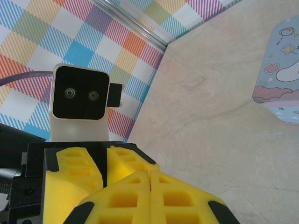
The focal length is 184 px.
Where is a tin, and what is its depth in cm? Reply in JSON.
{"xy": [280, 84], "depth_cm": 21.6}
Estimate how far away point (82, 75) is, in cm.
14.1
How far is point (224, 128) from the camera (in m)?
0.353
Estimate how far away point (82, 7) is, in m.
0.714
